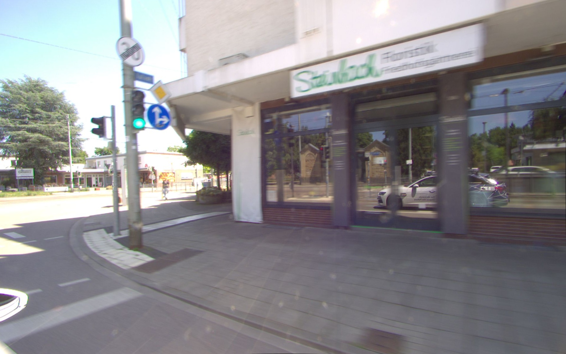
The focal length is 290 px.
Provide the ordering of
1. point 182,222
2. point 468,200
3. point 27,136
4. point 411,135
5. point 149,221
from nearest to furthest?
point 468,200
point 182,222
point 149,221
point 411,135
point 27,136

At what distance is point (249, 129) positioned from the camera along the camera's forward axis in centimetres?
825

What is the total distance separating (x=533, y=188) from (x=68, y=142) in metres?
61.7

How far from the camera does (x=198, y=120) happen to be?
944 cm

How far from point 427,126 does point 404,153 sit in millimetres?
5989

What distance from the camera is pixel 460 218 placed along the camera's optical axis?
216 inches

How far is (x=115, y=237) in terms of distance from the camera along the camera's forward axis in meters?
7.75

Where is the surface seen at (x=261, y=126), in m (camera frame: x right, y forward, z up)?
(-0.61, 8.13, 1.52)

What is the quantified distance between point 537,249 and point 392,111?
4865 millimetres

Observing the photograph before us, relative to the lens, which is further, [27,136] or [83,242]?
[27,136]

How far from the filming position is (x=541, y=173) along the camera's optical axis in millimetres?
5353

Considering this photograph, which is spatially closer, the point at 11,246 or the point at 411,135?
the point at 11,246

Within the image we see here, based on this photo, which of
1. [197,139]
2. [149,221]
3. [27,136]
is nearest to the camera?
[149,221]

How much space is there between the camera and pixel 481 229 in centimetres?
547

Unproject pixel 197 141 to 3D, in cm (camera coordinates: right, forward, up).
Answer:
(-451, 1522, 205)

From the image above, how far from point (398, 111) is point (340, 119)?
269 centimetres

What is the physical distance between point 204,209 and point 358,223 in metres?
8.10

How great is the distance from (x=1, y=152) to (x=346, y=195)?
59.5 m

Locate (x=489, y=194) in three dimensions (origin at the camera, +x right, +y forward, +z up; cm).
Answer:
(388, 545, -22)

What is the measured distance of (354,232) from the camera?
21.5 ft

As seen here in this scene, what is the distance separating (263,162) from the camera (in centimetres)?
816

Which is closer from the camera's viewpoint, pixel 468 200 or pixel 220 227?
pixel 468 200

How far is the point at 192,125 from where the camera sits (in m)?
11.3
